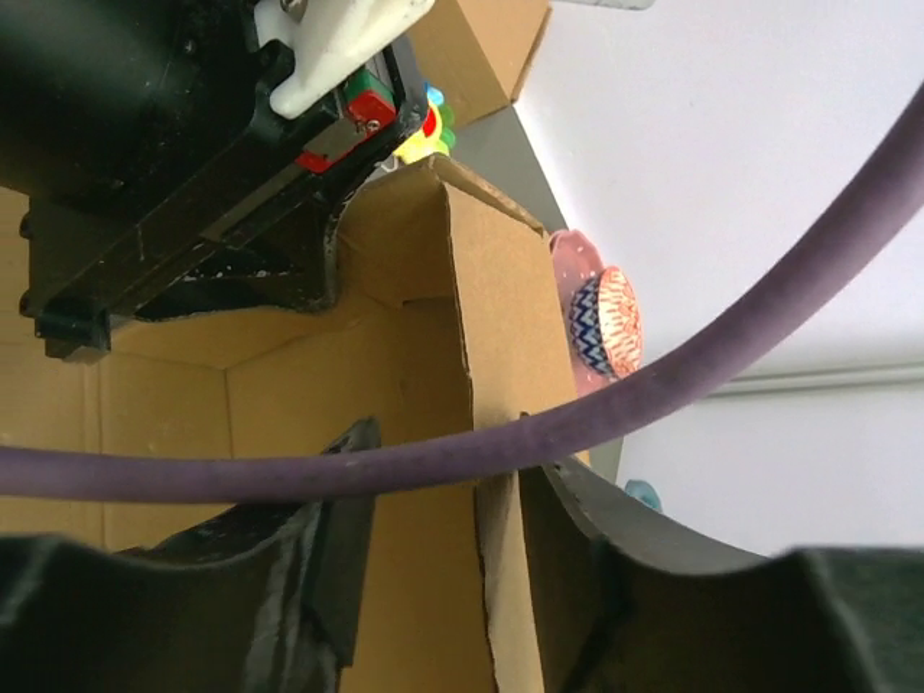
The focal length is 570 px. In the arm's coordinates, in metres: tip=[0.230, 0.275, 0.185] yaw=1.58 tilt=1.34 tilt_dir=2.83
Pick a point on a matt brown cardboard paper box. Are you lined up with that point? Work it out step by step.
Matt brown cardboard paper box: pixel (254, 371)
Spot straight below the gripper: (447, 428)
Error right in the image ≈ 0.038 m (as if seen from straight overhead; perspective puts the point's pixel left of the landing spot)
Error up in the image ≈ 0.046 m
Image right, in the arm's axes = (cos(yaw), sin(yaw)) = (cos(1.58), sin(1.58)) = (-0.009, 1.000)
Image up, in the arm's axes = (-sin(yaw), cos(yaw)) = (-1.000, -0.009)
Move = error right × image right + error up × image up = 0.038 × (-0.009, 1.000) + 0.046 × (-1.000, -0.009) = (-0.046, 0.038) m
Goal = tip + move = (0.230, 0.275) + (-0.046, 0.038) = (0.184, 0.313) m
Distance to move = √((-0.046)² + 0.038²) = 0.060 m
Lined up (within 0.02 m)? 0.060 ≥ 0.02, so no
